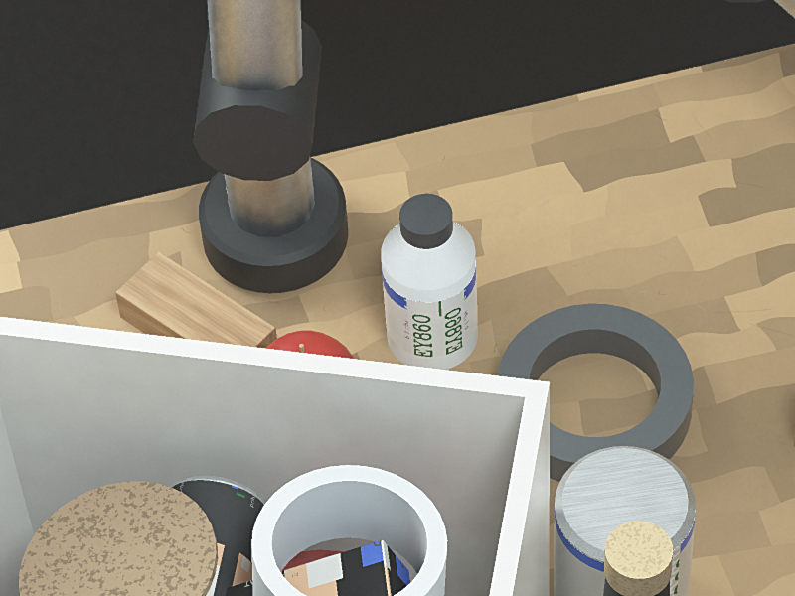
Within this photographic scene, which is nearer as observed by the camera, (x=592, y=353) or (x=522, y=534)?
(x=522, y=534)

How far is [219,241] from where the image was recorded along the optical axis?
1726 millimetres

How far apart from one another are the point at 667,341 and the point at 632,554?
0.420m

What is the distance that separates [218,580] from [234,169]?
0.293 meters

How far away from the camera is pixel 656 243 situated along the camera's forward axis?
175.4cm

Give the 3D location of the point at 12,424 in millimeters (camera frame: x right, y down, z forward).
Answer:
(-204, 67, 1528)

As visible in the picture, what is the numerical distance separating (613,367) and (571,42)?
1186 millimetres

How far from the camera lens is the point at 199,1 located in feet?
9.523

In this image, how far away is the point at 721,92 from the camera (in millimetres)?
1824

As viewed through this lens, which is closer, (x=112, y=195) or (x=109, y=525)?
(x=109, y=525)

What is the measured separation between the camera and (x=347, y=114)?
2.806 m

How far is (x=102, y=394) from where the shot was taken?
1.490 m

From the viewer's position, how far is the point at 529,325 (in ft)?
5.552

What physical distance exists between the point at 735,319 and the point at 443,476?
0.296m

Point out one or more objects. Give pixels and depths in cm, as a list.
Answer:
- bottle (429, 285): 163.9 cm
- block (188, 307): 170.8 cm

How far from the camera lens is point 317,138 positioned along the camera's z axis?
109.83 inches

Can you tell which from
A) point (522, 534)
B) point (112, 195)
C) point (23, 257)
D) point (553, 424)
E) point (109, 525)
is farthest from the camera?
point (112, 195)

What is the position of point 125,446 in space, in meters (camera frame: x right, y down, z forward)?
(-0.144, 0.078, 1.526)
